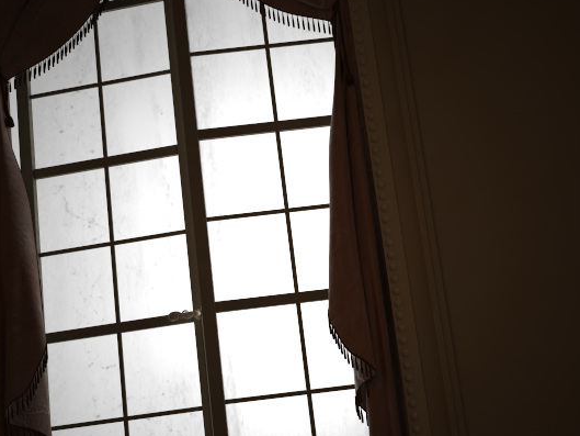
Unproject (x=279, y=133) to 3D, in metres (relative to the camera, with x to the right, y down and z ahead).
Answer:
(-0.04, -0.30, 3.45)

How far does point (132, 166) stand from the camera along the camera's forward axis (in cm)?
359

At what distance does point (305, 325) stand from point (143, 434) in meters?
0.68

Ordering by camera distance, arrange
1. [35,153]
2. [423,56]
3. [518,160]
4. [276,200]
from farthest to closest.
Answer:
[35,153] → [276,200] → [423,56] → [518,160]

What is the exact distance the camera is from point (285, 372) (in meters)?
3.23

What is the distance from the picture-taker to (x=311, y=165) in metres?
3.43

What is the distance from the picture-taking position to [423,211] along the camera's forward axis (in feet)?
9.92

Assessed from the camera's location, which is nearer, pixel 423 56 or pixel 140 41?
pixel 423 56

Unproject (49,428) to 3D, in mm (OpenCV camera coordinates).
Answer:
(-781, 685, 3149)

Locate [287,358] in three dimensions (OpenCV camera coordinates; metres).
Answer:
(-0.01, 0.47, 3.24)

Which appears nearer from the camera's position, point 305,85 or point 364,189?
point 364,189

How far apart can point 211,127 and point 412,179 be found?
804 millimetres

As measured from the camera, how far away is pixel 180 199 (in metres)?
3.52

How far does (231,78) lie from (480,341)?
4.34 feet

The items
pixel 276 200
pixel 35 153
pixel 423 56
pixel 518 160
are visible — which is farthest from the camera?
pixel 35 153

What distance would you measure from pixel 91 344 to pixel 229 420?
61cm

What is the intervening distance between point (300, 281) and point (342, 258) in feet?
1.09

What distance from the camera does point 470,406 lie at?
2.86 meters

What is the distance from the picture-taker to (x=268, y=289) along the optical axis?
3.31 metres

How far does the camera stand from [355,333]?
116 inches

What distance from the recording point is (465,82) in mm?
3070

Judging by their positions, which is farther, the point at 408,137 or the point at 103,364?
the point at 103,364

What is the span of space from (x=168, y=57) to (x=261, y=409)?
137 centimetres
